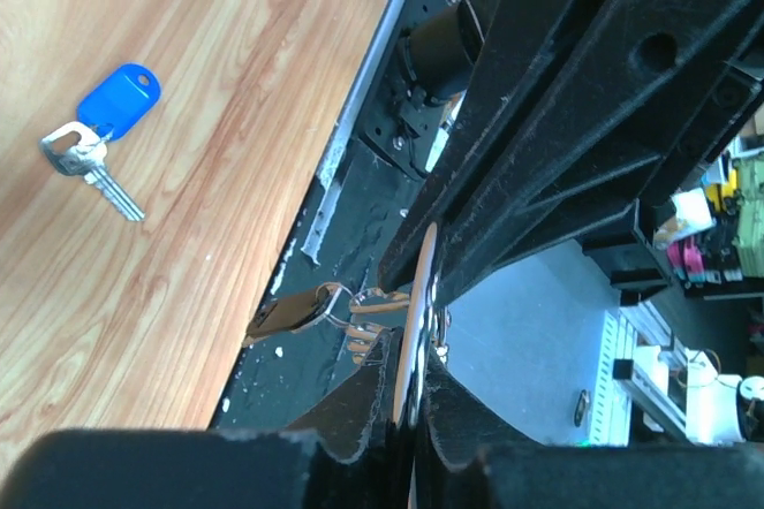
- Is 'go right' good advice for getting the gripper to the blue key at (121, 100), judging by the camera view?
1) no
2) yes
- 1
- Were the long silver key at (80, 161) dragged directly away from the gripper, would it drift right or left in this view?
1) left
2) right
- 1
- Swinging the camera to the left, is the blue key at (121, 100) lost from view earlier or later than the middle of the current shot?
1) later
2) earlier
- 1
